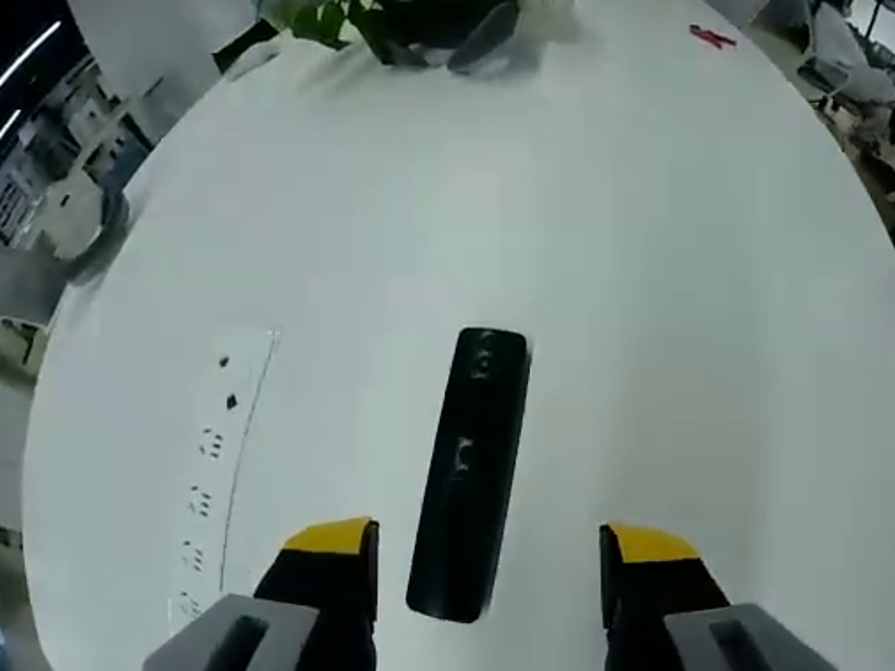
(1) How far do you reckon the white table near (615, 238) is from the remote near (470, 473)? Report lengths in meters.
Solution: roughly 0.173 m
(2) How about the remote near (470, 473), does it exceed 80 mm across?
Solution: no
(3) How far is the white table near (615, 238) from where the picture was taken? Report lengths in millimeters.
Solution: roughly 235 mm
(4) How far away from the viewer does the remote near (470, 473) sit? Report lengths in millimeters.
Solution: roughly 174 mm
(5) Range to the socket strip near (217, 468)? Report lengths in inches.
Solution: roughly 7.5 in
